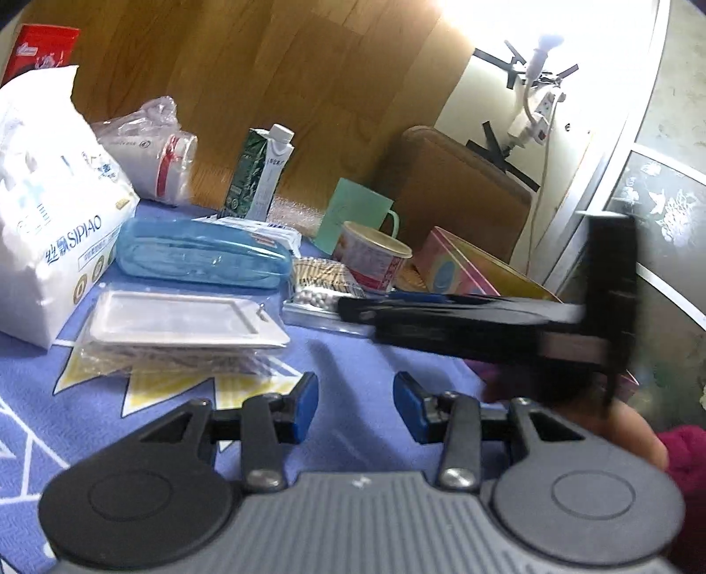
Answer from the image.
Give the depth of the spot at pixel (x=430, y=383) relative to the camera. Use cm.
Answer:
Close to 25.1 centimeters.
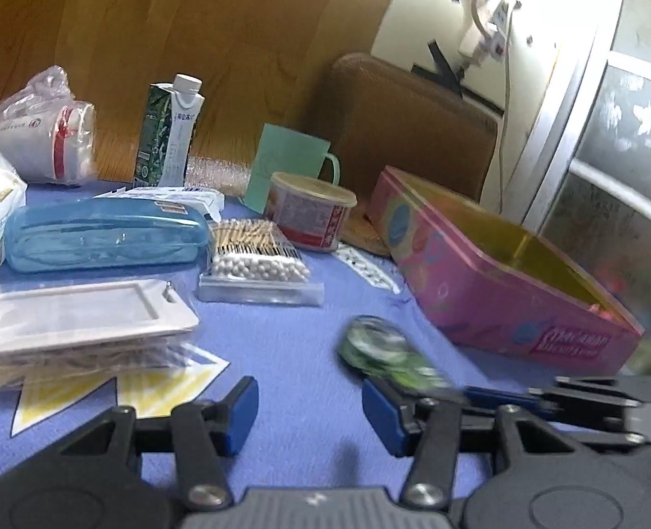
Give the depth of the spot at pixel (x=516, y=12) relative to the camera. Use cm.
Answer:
Close to 49.9 centimeters.
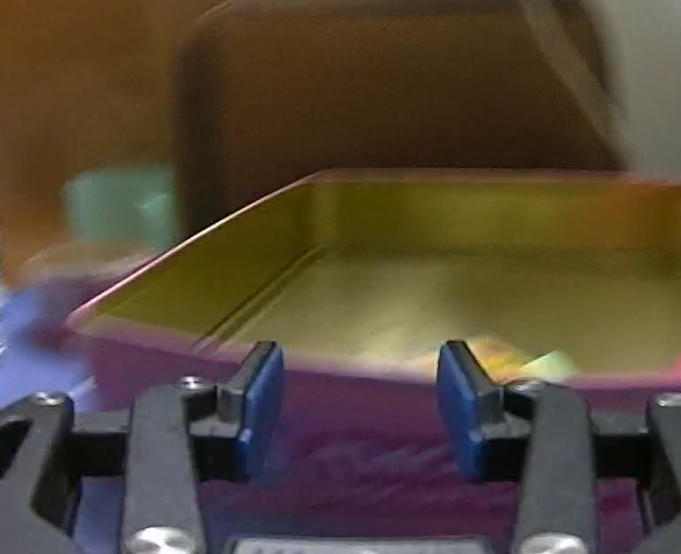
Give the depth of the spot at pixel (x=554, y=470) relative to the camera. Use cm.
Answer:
Close to 7.3 centimeters.
